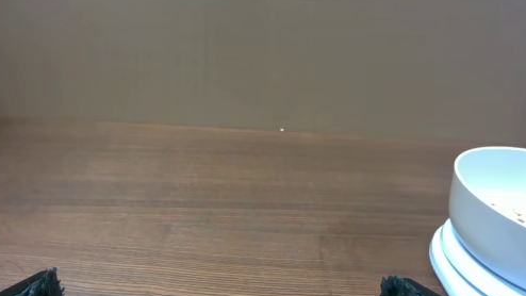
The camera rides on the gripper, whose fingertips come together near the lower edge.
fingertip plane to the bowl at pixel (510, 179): 24 centimetres
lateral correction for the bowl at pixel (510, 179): right
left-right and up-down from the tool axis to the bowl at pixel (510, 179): 29 centimetres to the right, 9 centimetres down
